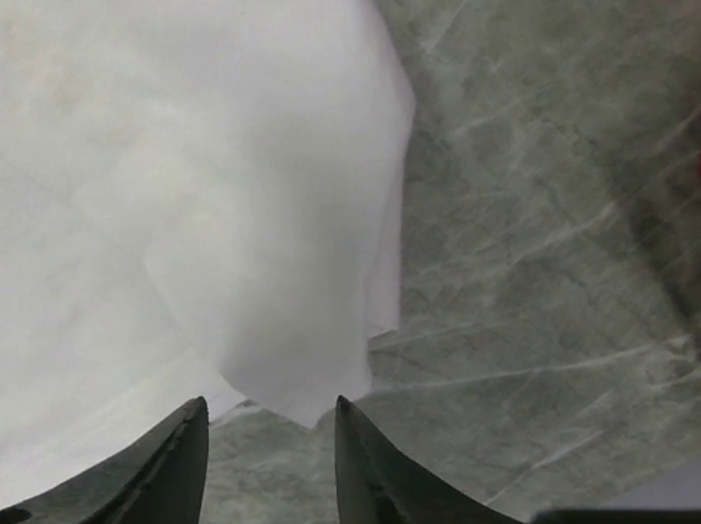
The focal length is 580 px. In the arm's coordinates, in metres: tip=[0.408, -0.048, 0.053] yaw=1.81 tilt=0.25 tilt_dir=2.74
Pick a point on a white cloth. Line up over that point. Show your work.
White cloth: pixel (99, 209)
Where the gripper would land: (260, 365)
Gap right in the image ≈ -0.039 m
Gap up in the image ≈ 0.041 m
Image right, in the arm's axes = (cos(yaw), sin(yaw)) = (cos(1.81), sin(1.81)) = (-0.237, 0.972)
Image up, in the arm's axes = (-sin(yaw), cos(yaw)) = (-0.972, -0.237)
Move = gap right × image right + gap up × image up = -0.039 × (-0.237, 0.972) + 0.041 × (-0.972, -0.237) = (-0.031, -0.048) m
Goal = tip + move = (0.408, -0.048) + (-0.031, -0.048) = (0.377, -0.096) m
Length of the move = √((-0.031)² + (-0.048)²) = 0.057 m
Lined up before moving (within 0.02 m)? 0.057 ≥ 0.02, so no
